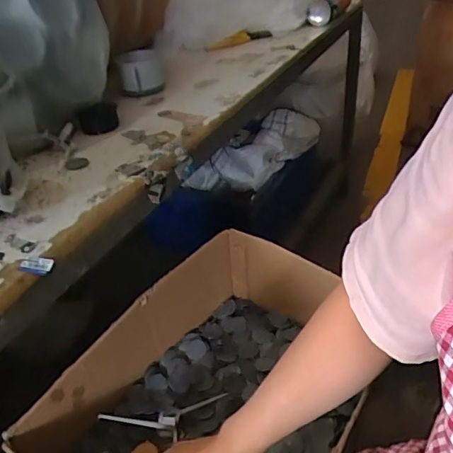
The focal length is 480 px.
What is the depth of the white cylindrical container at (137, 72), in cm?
91.6
